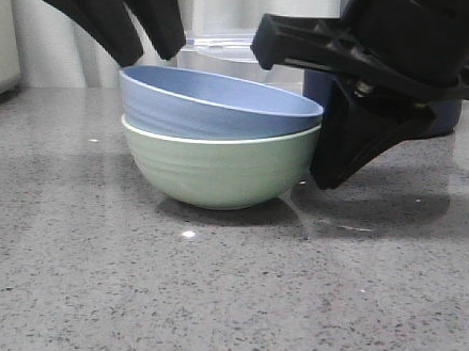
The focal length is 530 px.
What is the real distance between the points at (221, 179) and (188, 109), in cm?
4.5
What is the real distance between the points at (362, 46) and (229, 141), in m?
0.08
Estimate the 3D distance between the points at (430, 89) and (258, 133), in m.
0.09
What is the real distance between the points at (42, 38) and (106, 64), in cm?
9.0
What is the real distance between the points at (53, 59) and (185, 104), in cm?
52.3
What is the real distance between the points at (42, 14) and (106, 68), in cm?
10.6
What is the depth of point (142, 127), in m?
0.31
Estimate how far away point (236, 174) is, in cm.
30.1
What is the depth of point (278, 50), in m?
0.24
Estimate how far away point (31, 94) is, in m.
0.75
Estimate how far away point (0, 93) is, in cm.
62.6
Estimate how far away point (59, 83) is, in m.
0.74
